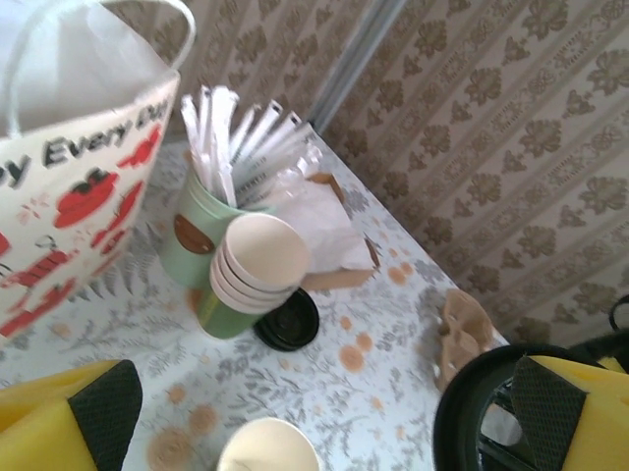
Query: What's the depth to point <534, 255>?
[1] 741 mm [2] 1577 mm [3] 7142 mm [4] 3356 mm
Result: 1
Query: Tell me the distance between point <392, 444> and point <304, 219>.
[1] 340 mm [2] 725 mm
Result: 1
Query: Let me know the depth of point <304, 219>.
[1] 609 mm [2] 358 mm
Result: 1
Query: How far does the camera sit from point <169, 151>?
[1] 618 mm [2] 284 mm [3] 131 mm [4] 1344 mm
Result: 1
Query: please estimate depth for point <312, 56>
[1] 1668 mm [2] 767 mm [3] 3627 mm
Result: 2
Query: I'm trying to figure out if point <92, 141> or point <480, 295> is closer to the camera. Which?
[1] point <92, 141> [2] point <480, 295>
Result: 1
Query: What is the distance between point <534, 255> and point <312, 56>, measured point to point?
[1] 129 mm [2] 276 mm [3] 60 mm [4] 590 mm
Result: 4
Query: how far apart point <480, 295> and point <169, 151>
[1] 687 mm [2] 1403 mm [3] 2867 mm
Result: 1
